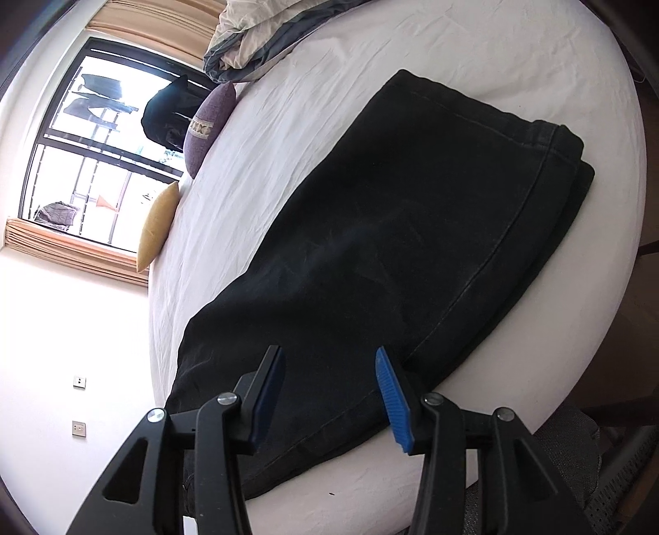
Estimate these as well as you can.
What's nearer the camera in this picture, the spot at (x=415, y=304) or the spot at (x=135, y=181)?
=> The spot at (x=415, y=304) is in front.
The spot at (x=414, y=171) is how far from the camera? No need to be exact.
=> It's about 0.15 m away.
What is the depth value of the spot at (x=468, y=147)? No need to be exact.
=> It's 0.13 m away.
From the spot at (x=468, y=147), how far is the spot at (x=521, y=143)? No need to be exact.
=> Estimated: 0.04 m.
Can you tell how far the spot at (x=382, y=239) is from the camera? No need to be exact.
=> Maybe 0.16 m.
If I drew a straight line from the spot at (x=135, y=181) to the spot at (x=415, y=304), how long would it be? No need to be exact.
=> approx 4.38 m
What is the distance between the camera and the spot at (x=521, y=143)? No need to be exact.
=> About 0.10 m.
